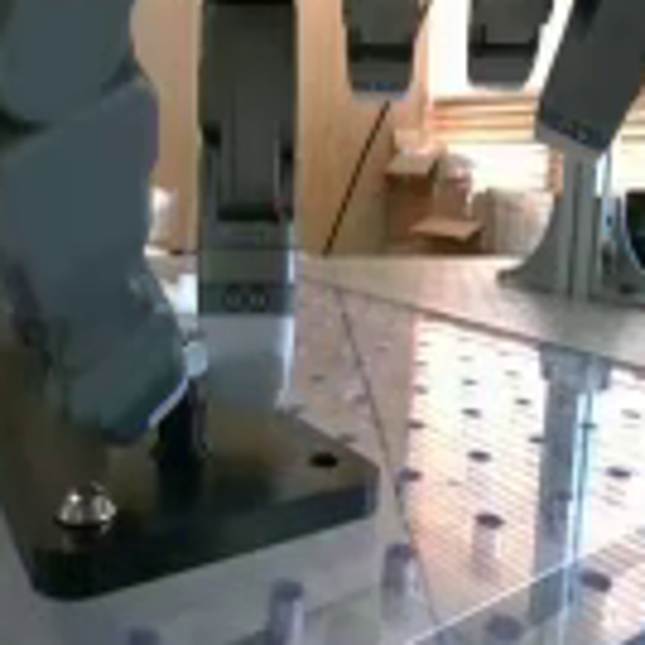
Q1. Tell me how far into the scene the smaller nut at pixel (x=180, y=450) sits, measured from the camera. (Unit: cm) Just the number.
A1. 13.3

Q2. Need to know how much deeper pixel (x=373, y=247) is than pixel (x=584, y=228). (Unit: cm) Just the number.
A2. 299.2

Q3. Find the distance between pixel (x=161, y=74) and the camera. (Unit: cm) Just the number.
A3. 273.9

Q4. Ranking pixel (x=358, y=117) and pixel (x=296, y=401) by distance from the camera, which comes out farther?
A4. pixel (x=358, y=117)

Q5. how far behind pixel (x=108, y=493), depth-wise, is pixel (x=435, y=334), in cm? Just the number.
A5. 19.7

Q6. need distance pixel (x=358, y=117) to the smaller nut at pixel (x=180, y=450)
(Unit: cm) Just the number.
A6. 334.5

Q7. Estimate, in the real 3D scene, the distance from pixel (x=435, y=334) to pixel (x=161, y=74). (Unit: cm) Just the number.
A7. 264.9

